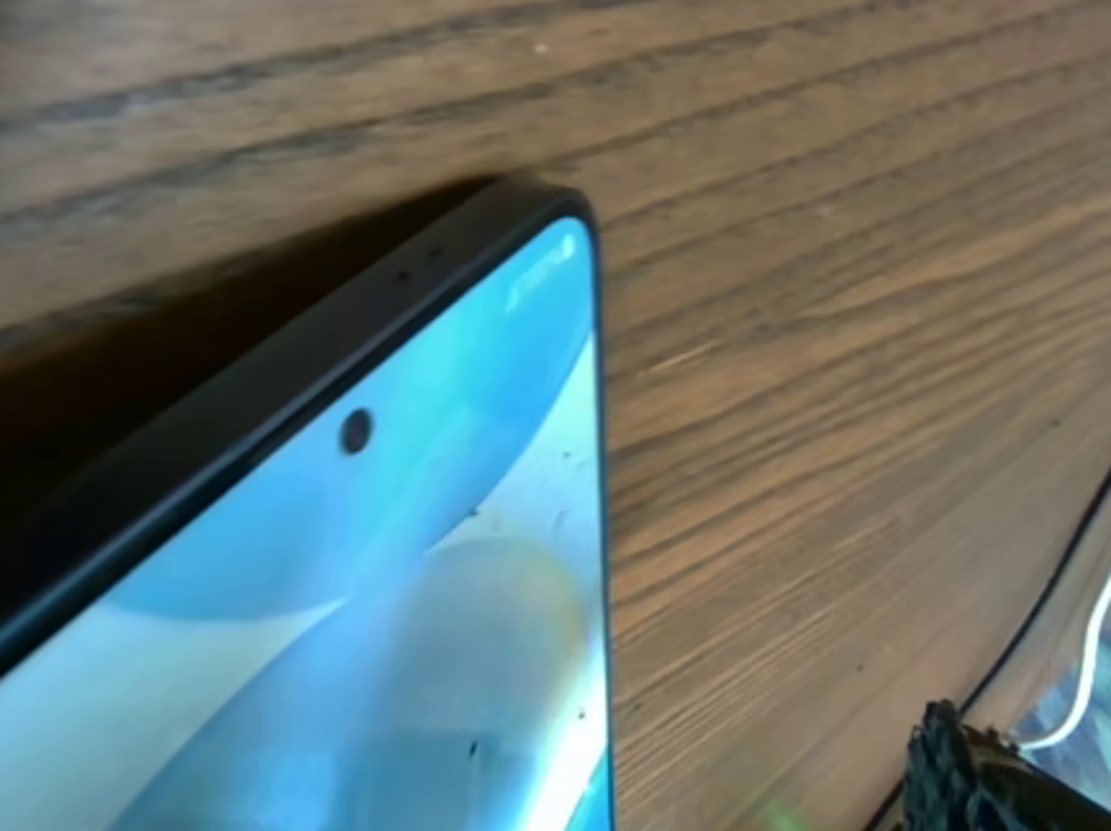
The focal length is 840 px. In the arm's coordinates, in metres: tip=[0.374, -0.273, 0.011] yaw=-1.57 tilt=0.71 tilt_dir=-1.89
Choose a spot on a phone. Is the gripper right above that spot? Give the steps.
Phone: at (260, 721)
Going straight down, the gripper lands at: (514, 683)
Gap right in the image ≈ -0.029 m
Gap up in the image ≈ 0.024 m, after correcting for the viewing angle (in raw pixels, the point is below the landing spot)
Image right, in the arm's axes = (cos(yaw), sin(yaw)) = (cos(-1.57), sin(-1.57)) = (0.001, -1.000)
Image up, in the arm's axes = (-sin(yaw), cos(yaw)) = (1.000, 0.001)
Move = gap right · image right + gap up · image up = -0.029 · (0.001, -1.000) + 0.024 · (1.000, 0.001) = (0.024, 0.029) m
Goal = tip + move = (0.374, -0.273) + (0.024, 0.029) = (0.398, -0.244) m
Distance to move = √(0.024² + 0.029²) = 0.038 m
Lined up (within 0.02 m)? 0.038 ≥ 0.02, so no
